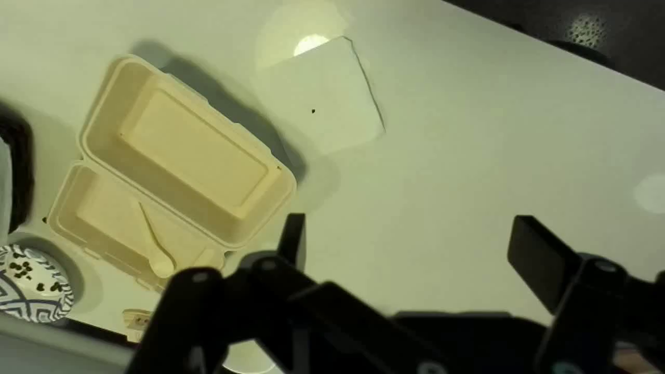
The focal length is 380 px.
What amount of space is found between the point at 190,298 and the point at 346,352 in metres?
0.044

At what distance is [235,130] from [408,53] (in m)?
0.206

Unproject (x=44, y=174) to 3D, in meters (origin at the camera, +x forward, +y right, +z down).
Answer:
(0.526, -0.399, -0.020)

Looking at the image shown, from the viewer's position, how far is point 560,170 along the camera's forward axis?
450 millimetres

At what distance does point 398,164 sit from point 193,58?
26.9 centimetres

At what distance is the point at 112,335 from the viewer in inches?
26.98

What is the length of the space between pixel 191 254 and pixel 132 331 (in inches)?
8.88

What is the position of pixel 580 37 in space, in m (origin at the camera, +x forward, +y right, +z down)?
(1.083, 0.698, -0.431)

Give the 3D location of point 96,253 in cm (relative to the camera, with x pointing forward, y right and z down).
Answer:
(55.9, -34.9, 9.5)

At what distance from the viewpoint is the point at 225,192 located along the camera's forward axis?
0.506 m

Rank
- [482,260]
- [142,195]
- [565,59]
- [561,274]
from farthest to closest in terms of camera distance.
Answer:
1. [482,260]
2. [142,195]
3. [565,59]
4. [561,274]

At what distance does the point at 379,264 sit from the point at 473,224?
5.50 inches

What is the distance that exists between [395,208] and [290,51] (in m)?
0.232

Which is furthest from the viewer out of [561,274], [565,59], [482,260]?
[482,260]

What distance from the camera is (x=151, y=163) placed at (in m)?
0.490

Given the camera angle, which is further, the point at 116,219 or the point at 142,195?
the point at 116,219

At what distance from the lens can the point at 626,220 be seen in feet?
1.545

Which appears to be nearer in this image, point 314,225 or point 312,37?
point 312,37

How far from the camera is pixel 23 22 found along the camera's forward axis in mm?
436

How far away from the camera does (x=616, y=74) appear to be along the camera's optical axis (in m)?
0.397

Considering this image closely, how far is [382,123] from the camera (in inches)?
17.57

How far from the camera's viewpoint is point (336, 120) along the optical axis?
44.8cm
